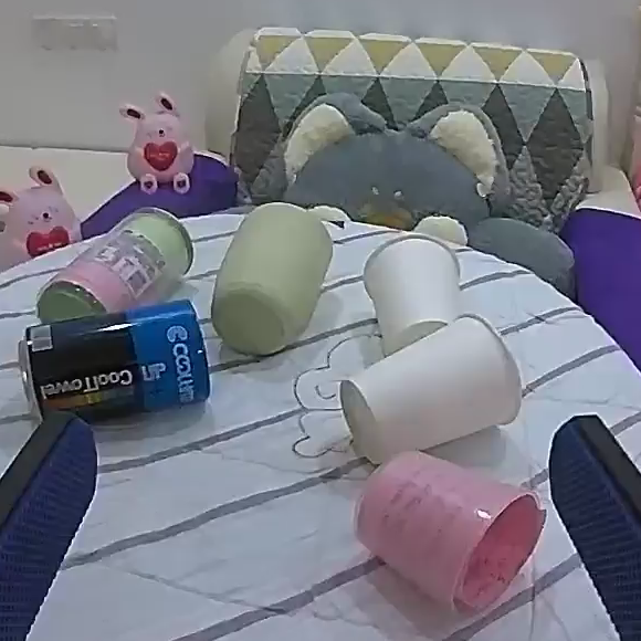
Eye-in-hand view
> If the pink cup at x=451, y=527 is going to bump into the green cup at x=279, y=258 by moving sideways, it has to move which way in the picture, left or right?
left
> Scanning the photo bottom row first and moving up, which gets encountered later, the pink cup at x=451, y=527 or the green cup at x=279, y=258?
the green cup
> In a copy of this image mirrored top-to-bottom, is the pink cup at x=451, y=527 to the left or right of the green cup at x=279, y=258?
right
